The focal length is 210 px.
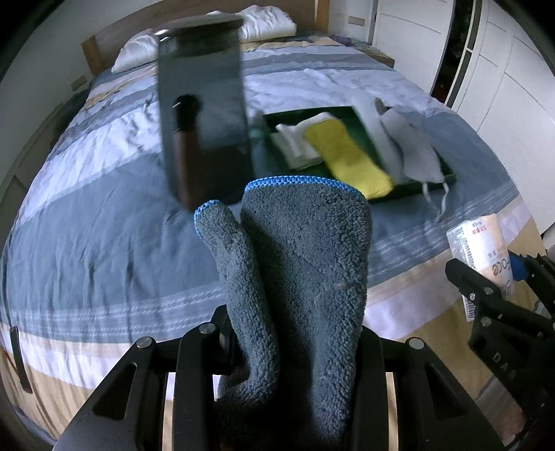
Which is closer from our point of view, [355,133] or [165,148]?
[165,148]

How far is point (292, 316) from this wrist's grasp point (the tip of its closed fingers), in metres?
0.052

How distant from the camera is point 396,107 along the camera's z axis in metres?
0.414

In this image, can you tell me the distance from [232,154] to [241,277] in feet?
0.617

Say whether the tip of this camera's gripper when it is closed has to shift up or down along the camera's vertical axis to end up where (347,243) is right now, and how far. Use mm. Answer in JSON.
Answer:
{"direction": "up", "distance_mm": 32}

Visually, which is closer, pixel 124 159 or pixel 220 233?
pixel 220 233

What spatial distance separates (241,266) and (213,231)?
2.3cm

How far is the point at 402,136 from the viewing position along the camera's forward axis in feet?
0.949

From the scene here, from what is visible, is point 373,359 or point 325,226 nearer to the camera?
point 373,359

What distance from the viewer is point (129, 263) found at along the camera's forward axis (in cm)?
23.6

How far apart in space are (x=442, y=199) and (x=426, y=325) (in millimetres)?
213

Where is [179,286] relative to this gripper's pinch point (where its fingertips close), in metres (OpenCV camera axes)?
(-0.115, 0.021, 0.093)

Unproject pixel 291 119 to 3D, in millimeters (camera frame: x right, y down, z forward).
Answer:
(24, -223, 361)

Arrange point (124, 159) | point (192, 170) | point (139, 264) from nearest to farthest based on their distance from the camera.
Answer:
point (192, 170) → point (139, 264) → point (124, 159)

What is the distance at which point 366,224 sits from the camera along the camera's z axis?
0.089 m

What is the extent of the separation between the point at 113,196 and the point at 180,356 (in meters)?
0.369

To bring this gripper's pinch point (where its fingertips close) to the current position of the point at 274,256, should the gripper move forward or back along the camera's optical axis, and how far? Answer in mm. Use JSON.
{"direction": "back", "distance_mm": 41}

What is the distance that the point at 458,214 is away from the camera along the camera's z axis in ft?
0.875

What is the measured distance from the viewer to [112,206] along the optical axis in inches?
11.16

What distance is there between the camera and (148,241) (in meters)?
0.251

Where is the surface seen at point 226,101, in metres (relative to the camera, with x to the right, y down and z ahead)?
(-0.051, -0.133, 0.176)

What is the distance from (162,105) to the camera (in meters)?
0.163

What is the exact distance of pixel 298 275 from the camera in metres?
0.083

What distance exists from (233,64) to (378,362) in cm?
23.4

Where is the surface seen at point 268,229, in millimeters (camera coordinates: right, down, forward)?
(-5, -4, 93)

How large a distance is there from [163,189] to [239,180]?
0.135 metres

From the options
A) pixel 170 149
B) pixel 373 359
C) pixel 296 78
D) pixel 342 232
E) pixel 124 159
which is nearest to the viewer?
pixel 373 359
